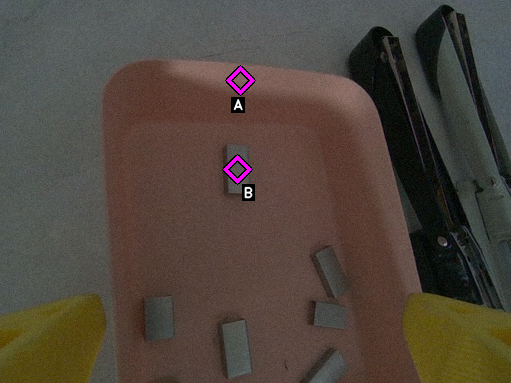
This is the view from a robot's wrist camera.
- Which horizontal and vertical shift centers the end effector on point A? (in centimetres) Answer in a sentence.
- In the wrist camera view, aligning the jaws with point A takes a move of 0.5 centimeters to the left and 5.6 centimeters up.
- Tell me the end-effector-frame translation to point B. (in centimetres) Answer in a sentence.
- Seen from the gripper's frame, the fingertips reach point B by moving 0.8 centimeters to the left, 1.1 centimeters up and 8.6 centimeters forward.
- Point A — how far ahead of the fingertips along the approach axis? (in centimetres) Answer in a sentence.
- The fingertips would draw level with point A after a forward move of 8.2 centimeters.
